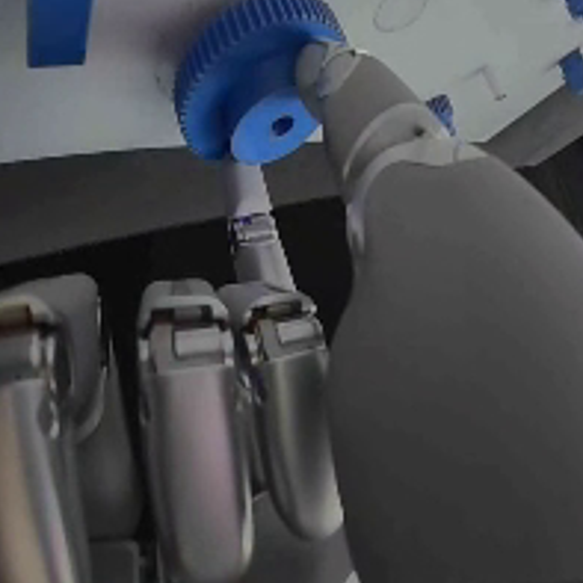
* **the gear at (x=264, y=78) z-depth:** 5in.
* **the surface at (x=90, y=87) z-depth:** 5in.
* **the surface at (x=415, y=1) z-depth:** 5in.
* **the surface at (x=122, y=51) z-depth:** 4in.
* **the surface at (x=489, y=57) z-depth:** 8in.
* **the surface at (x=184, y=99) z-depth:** 5in.
